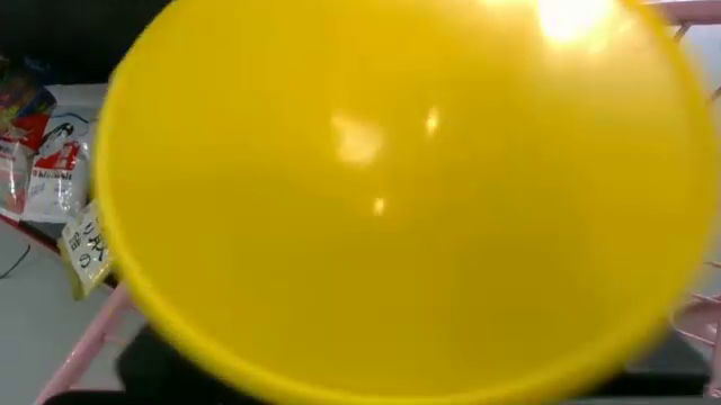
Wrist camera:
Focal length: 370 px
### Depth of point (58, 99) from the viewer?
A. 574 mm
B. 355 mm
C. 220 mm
A

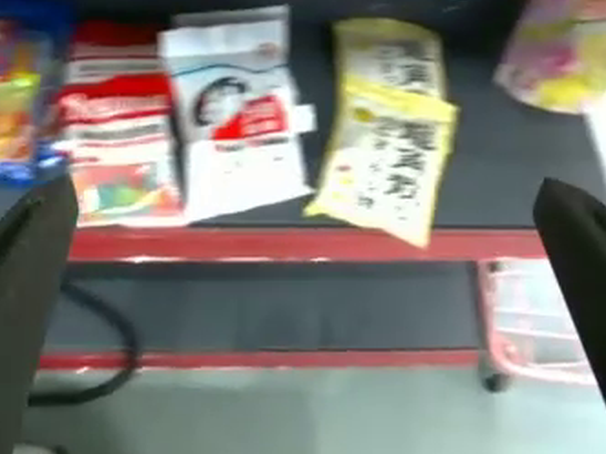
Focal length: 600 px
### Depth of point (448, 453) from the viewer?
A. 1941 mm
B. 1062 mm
B

